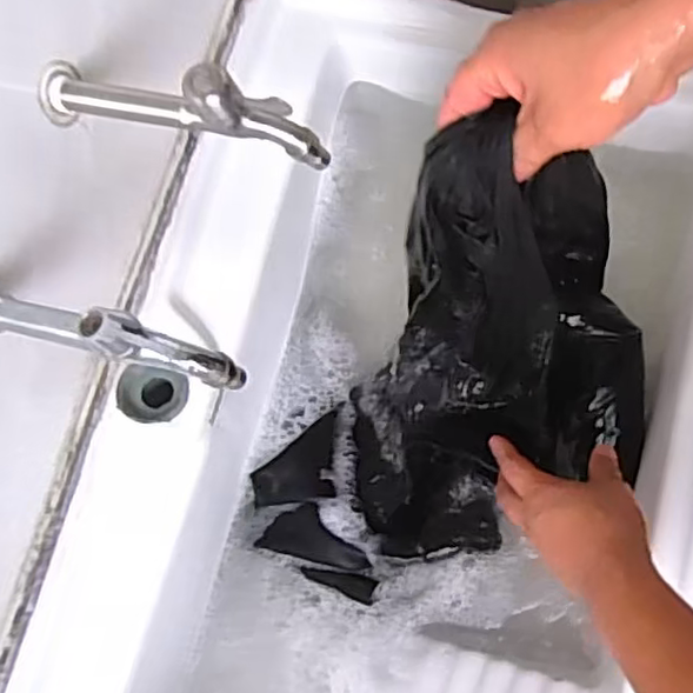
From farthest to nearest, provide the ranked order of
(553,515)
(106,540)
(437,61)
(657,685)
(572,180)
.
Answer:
(106,540)
(437,61)
(553,515)
(572,180)
(657,685)

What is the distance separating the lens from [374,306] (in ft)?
2.509

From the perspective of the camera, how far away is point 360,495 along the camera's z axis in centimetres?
72.0

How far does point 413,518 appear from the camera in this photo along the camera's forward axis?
2.325 ft

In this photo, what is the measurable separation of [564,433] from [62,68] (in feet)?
1.525

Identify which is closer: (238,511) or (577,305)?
(577,305)

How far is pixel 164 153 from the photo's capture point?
693mm

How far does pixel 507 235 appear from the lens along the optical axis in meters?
0.434

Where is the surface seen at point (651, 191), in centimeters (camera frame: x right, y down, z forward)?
(30.0, -15.5, 69.3)

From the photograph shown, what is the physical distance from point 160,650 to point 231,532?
113 mm

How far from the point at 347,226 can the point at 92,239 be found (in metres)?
0.227

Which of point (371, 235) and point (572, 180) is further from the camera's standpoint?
point (371, 235)

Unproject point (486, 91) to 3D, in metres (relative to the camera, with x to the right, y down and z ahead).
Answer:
(0.074, -0.132, 0.384)

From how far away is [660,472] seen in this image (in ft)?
2.059

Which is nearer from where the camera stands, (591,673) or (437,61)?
(591,673)

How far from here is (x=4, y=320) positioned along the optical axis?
0.526 meters

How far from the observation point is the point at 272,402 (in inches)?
29.94

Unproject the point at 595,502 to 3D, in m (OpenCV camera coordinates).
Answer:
(0.168, 0.105, 0.479)

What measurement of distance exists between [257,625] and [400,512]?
160 millimetres

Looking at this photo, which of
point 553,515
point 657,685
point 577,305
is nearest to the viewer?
point 657,685

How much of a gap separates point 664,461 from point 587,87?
0.414m

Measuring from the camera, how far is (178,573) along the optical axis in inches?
28.82

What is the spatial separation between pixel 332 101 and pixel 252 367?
0.273m
